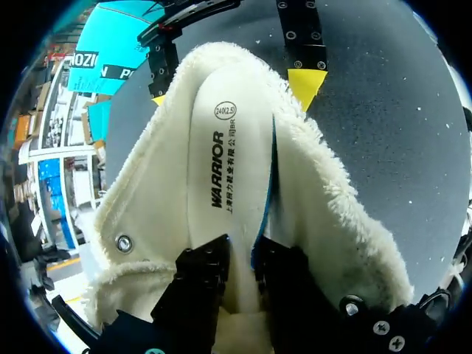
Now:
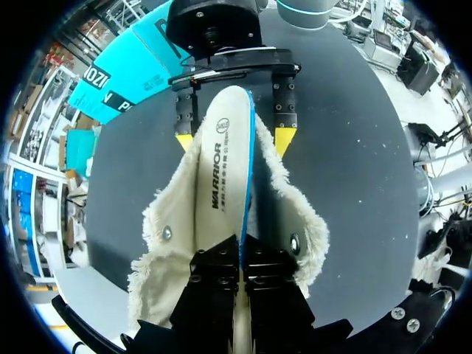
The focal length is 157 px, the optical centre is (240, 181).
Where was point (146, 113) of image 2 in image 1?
[146, 74]
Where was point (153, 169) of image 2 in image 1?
hidden
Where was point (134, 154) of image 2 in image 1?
[138, 120]
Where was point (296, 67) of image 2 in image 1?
out of view
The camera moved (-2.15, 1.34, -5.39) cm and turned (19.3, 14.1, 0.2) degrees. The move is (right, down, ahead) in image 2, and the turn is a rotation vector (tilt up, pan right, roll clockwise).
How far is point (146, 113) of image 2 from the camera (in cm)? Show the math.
In image 1: (146, 74)
Lens distortion: too large to triangulate
Depth ≈ 23.5 cm
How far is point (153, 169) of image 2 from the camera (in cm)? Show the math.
In image 1: hidden, so can't triangulate
Depth ≈ 20.2 cm
